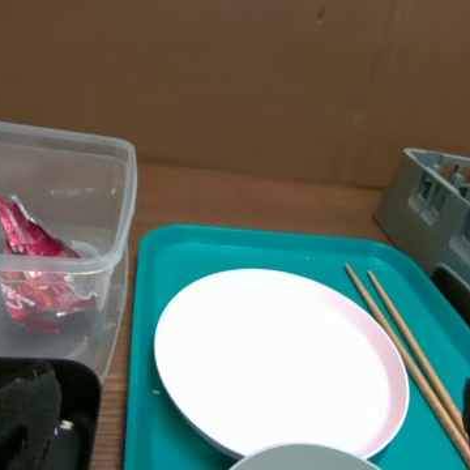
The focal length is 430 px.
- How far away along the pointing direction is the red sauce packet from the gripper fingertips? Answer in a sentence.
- That'd be 11.6 centimetres.
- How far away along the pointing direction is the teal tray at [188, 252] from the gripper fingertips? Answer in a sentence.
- That'd be 30.2 centimetres.
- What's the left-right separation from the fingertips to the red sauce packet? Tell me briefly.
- 11.5 centimetres to the left.
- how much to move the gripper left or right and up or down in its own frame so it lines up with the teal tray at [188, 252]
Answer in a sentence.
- It's 7.5 centimetres to the left and 12.9 centimetres down.
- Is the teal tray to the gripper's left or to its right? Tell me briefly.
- Looks like left.
